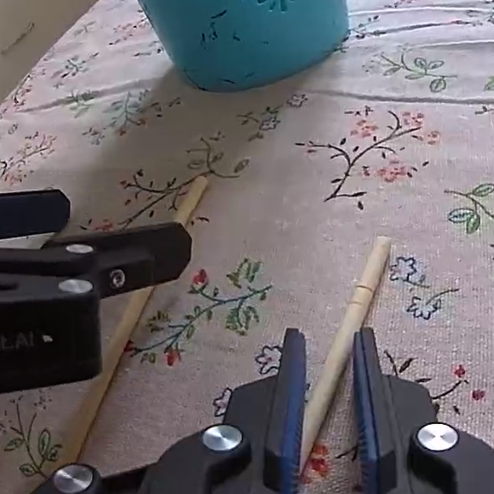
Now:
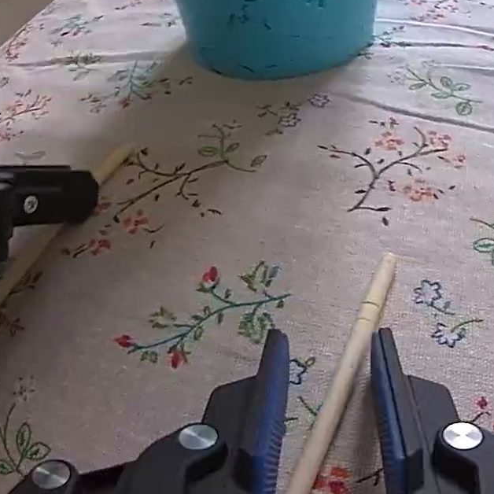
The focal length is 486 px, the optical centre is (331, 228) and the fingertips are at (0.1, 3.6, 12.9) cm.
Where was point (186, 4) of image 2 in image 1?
[162, 30]
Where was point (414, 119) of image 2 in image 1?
[389, 104]
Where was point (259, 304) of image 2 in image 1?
[244, 299]
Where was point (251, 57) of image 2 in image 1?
[229, 69]
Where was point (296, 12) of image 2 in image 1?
[261, 21]
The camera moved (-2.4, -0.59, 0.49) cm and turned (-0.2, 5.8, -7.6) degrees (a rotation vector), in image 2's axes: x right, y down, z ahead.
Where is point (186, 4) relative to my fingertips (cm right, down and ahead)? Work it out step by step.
Match in image 1: (162, 30)
Lens distortion: large, but it has little effect on this depth
Corrected for the turn = (162, 30) rotated by (0.2, -5.8, 7.6) degrees = (134, -5)
Shift in x = 134 - 186 = -52 px
Pixels from centre = 134 - 331 = -197 px
Depth = (focal length * move right - pixels from centre * move ahead) / shift = (486 * (-2.4) - (-197) * 0.49) / (-52) = (-1166.4 - (-96.53)) / (-52) = -1069.87 / (-52) = 20.6 cm
Right of the camera: about -6.9 cm
Down from the camera: about -10.7 cm
From the fingertips = (right, down, depth) - fingertips = (-6.9, -10.7, 20.6) - (0.1, 3.6, 12.9) = (-7.0, -14.3, 7.7) cm
Between the fingers? no
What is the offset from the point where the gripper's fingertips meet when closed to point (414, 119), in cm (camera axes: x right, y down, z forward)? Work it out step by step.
Match in image 1: (389, 104)
Lens distortion: small
Corrected for the turn = (389, 104) rotated by (0.2, -5.8, 7.6) degrees = (356, 109)
Shift in x = 356 - 414 = -58 px
Pixels from centre = 356 - 331 = 25 px
Depth = (focal length * move right - pixels from centre * move ahead) / shift = (486 * (-2.4) - 25 * 0.49) / (-58) = (-1166.4 - 12.25) / (-58) = -1178.65 / (-58) = 20.3 cm
Right of the camera: about 3.6 cm
Down from the camera: about -4.7 cm
From the fingertips = (right, down, depth) - fingertips = (3.6, -4.7, 20.3) - (0.1, 3.6, 12.9) = (3.5, -8.3, 7.4) cm
Between the fingers? no
